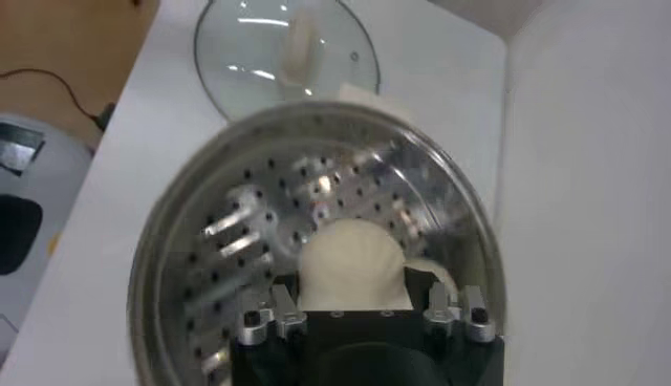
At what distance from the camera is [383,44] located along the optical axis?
0.594 metres

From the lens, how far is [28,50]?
1115mm

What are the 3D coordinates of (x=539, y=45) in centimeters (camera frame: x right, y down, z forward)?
(36.3, -27.7, 61.7)

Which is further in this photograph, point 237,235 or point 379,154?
point 379,154

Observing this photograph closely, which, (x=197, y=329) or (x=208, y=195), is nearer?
(x=197, y=329)

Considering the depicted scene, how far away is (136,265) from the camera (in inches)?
8.61

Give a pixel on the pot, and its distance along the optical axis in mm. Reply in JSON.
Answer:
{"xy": [200, 305], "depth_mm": 288}

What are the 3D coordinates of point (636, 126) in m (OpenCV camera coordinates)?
(0.368, -0.090, 0.421)

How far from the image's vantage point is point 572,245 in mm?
454

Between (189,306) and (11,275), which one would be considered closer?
(189,306)

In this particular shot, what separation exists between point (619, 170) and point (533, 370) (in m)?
0.277

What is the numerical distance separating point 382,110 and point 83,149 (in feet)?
2.953

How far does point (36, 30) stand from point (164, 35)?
1.048 m

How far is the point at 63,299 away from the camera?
1.252 ft

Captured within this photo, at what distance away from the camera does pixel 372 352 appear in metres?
0.132

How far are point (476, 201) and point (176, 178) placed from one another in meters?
0.250

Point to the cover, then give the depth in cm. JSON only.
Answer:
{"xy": [285, 50], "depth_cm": 48.6}

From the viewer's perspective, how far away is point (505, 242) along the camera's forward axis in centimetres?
56.1

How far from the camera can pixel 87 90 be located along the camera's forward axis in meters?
1.140
